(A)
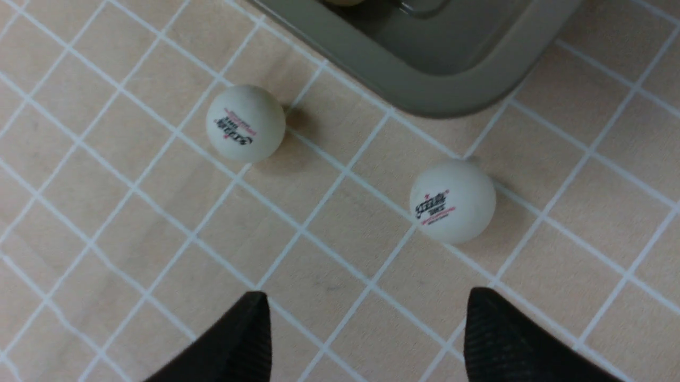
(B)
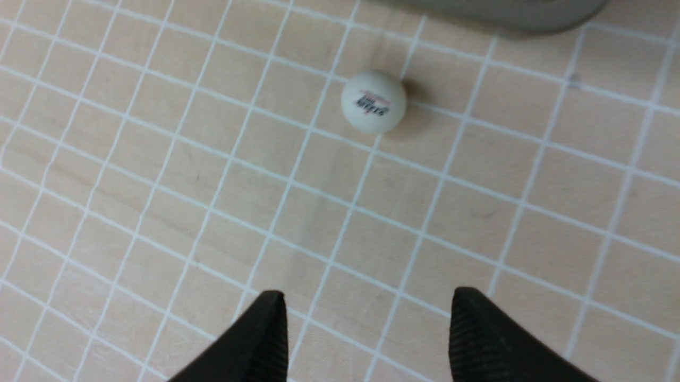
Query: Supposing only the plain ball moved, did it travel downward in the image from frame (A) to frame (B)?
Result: no
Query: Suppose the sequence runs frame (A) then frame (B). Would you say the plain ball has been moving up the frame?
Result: yes
